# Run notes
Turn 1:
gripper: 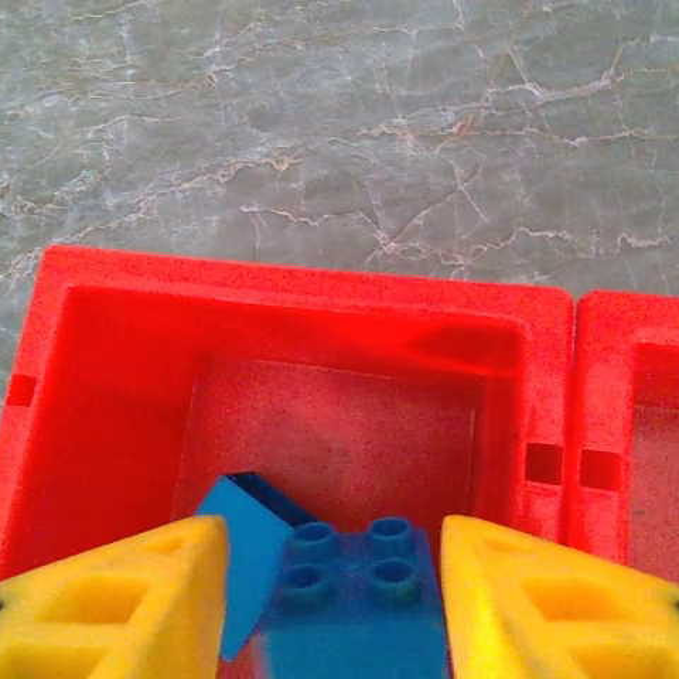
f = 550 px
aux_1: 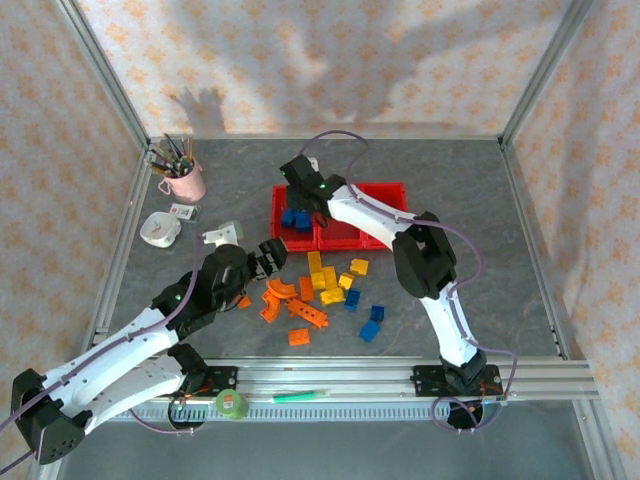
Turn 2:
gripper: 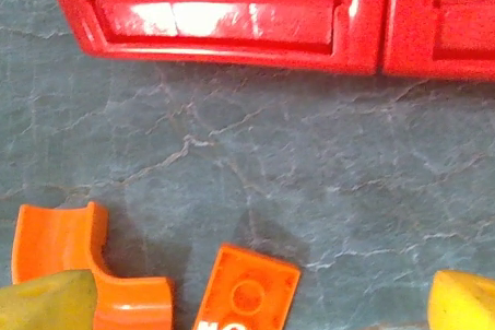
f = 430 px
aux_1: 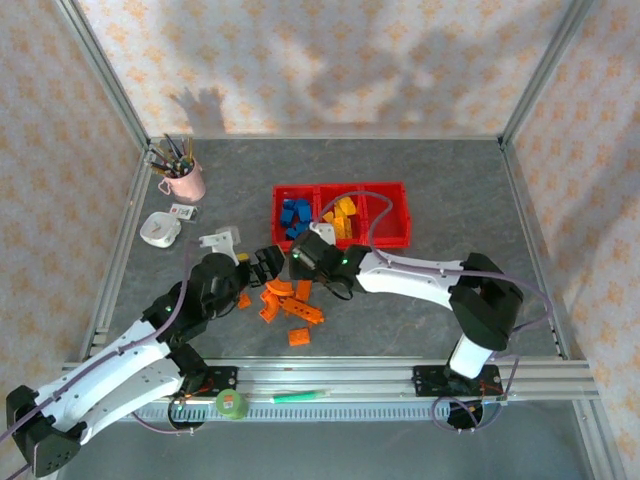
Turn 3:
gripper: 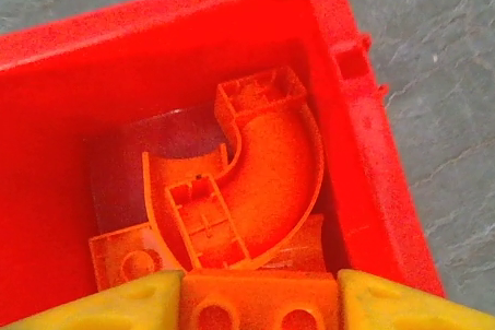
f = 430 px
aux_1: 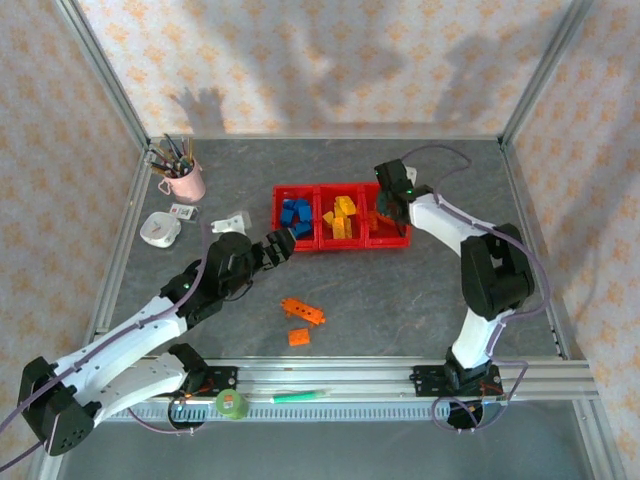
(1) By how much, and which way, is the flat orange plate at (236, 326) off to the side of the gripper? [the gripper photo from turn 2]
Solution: left by 0.4in
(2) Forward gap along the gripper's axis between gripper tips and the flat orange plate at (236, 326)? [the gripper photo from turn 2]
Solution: 1.7in
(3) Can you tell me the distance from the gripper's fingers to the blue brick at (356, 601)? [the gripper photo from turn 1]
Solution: 0.8in
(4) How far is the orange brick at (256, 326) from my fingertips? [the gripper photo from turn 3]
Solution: 0.5in
